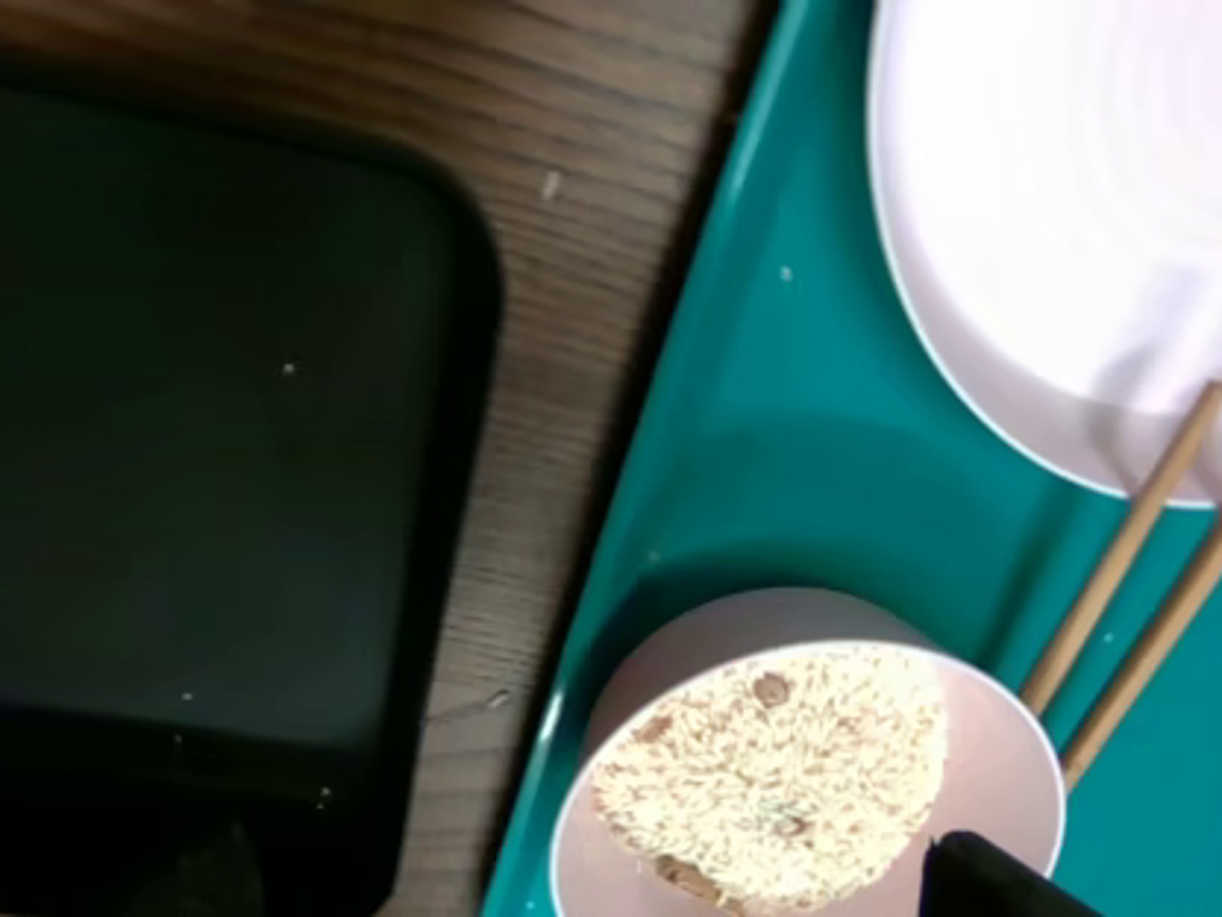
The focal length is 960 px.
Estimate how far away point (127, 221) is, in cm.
19.4
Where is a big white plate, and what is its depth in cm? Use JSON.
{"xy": [1199, 186], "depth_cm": 20.2}
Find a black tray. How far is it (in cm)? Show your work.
Location: (77, 324)
Edges: (4, 908), (82, 86)
Apparent size = sqrt((82 - 4)^2 + (908 - 86)^2) = 826 px
Actual size ≈ 18.7 cm
Depth = focal length * actual size / apparent size = 960 * 18.7 / 826 = 21.7 cm
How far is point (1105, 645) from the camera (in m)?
0.256
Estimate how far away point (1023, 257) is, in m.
0.205
